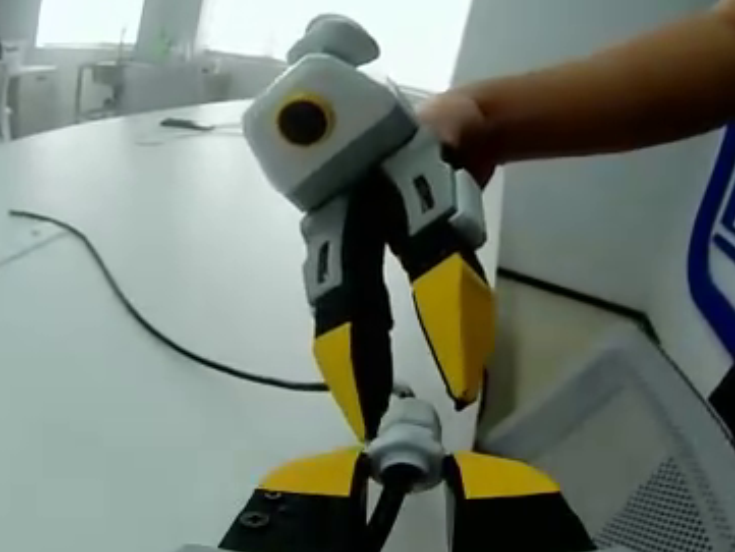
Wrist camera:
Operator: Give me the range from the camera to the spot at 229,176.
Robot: approximately 83.5 cm
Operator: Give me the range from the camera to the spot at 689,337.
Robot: approximately 165.2 cm
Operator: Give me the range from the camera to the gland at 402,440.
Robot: approximately 10.9 cm
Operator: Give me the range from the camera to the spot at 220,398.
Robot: approximately 33.8 cm
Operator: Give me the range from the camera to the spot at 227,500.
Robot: approximately 25.5 cm
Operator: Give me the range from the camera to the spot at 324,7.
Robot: approximately 228.4 cm
